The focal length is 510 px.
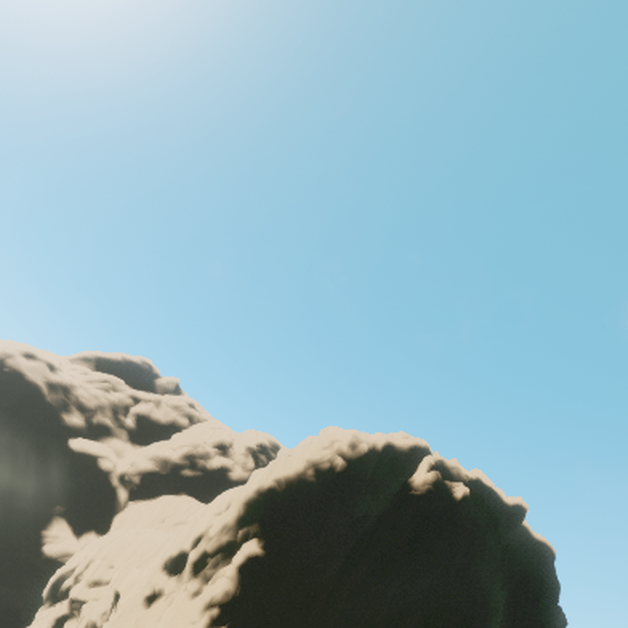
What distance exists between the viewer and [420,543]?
114ft

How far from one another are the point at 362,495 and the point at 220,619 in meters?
12.4

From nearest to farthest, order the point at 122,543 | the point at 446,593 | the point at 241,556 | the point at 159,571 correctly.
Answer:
the point at 241,556 → the point at 446,593 → the point at 159,571 → the point at 122,543

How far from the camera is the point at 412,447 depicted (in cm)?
4095

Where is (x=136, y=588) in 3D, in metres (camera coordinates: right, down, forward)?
(-13.22, 20.77, 39.41)

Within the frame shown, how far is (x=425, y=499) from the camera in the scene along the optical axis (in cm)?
3682

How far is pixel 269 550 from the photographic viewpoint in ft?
112

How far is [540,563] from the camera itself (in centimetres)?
4694

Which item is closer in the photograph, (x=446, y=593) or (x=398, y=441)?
(x=446, y=593)

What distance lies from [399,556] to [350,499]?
5.16m

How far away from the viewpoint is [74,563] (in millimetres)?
52995

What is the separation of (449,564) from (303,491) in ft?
36.7

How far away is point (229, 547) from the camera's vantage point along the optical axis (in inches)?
1406

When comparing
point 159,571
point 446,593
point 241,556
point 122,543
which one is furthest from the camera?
point 122,543

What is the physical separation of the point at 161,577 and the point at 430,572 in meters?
19.3

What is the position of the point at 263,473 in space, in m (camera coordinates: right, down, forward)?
(-3.64, 11.81, 37.91)

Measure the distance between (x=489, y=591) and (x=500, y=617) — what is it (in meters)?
3.36

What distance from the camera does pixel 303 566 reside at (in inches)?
1378

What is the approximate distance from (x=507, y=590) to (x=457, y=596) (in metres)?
10.6

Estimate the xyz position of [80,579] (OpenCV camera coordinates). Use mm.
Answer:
(-22028, 25359, 49800)

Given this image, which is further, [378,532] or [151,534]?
[151,534]

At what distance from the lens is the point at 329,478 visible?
124 ft

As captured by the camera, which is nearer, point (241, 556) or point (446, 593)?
point (241, 556)
